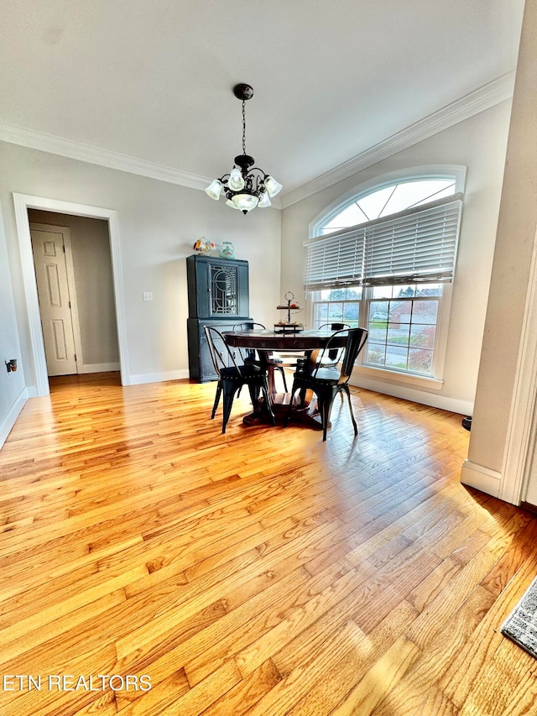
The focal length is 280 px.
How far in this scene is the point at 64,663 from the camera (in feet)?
2.57

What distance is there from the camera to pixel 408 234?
3.02 meters

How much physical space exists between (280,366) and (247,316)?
1801mm

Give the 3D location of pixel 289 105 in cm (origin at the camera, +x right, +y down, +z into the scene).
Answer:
(19, -227, 250)

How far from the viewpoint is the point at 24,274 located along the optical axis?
3.10 m

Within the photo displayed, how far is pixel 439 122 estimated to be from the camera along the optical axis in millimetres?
2641

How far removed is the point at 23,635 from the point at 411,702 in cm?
112

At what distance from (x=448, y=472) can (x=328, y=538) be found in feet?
3.19

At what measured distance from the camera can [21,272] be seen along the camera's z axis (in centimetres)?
309

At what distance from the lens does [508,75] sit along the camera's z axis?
219 cm

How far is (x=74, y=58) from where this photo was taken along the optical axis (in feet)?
6.67

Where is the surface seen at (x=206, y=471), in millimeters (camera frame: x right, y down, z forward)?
(-383, 704, 1729)

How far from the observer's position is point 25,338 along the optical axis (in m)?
3.18

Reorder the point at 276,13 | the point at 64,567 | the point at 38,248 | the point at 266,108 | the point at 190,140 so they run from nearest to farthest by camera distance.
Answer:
the point at 64,567
the point at 276,13
the point at 266,108
the point at 190,140
the point at 38,248

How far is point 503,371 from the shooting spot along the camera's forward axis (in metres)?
1.42

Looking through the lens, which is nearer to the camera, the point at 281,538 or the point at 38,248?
the point at 281,538

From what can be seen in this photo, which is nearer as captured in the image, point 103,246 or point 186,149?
point 186,149

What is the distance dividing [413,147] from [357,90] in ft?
3.20

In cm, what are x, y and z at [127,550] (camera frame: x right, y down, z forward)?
(-59, 81, 117)

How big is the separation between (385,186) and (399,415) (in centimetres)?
262

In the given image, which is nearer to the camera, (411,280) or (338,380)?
(338,380)

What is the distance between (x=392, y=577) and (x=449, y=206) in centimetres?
304

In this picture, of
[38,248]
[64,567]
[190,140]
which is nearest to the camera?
[64,567]
